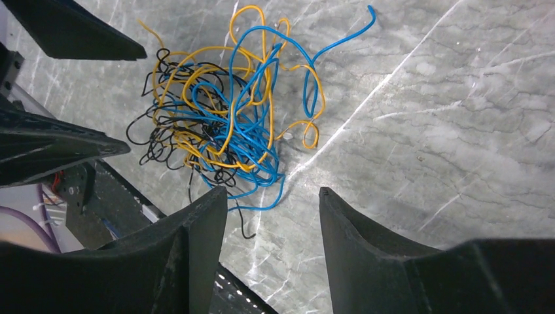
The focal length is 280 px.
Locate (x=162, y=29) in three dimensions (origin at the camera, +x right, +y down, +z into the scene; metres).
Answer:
(-0.117, -0.123, 0.275)

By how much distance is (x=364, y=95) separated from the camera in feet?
0.587

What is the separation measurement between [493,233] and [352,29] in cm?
14.3

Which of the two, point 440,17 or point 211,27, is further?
point 211,27

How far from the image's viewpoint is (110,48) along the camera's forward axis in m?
0.223

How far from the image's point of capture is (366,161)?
7.14 inches

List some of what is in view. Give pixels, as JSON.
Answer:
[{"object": "cables", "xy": [222, 124]}]

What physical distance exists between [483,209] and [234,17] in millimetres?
216

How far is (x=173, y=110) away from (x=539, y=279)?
0.232m

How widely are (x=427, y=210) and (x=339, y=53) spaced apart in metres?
0.112

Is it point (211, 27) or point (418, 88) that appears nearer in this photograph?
point (418, 88)

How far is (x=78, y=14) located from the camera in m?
0.198

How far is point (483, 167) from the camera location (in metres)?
0.149

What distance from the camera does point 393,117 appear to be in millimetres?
171

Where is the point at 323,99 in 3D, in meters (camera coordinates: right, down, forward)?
(0.028, -0.038, 0.192)

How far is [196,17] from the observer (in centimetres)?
25.0

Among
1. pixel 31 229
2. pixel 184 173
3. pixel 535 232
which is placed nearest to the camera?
pixel 535 232

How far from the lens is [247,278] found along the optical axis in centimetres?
24.1
